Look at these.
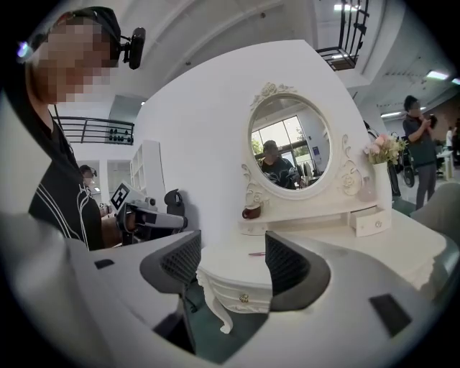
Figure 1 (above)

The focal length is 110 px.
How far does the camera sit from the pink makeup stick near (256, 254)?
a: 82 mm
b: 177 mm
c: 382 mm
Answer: c
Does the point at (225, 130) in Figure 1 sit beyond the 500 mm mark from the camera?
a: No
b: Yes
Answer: b
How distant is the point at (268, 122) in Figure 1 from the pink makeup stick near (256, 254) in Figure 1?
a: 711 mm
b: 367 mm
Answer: a
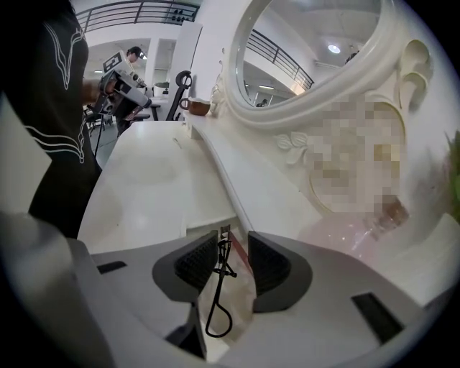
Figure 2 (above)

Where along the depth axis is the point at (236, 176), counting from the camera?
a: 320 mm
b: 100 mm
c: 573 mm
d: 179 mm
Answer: d
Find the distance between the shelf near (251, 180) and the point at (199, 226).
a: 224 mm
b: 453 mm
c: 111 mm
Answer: c
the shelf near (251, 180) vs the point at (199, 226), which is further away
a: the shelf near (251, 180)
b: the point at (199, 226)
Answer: a
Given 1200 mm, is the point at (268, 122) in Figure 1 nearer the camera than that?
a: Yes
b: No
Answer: a
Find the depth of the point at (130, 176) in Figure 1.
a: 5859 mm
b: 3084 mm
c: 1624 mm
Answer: c
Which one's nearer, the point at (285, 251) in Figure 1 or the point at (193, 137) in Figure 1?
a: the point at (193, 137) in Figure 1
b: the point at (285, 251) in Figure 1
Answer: b
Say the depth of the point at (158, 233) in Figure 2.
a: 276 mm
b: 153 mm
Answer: b
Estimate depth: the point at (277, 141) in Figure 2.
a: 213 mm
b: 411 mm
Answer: a
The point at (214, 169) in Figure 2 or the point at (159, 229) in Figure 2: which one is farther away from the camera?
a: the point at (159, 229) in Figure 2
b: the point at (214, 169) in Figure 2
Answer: b
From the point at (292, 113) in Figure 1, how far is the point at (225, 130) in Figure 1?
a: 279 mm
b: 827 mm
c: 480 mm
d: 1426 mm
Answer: c
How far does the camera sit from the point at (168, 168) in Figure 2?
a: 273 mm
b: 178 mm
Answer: a
